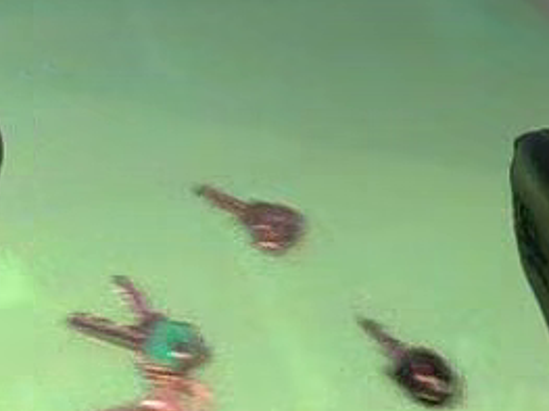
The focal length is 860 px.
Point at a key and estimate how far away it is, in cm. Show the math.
Pixel: (420, 368)
Opposite edges: (366, 317), (449, 400)
Span in pixels = sqrt((449 - 366)**2 + (400 - 317)**2) = 117 px
Real span ~ 4.2 cm
Depth = focal length * real span / span in pixels = 860 * 4.2 / 117 = 30.9 cm
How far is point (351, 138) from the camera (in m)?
0.430
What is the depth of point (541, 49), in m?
0.513
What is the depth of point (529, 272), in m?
0.099
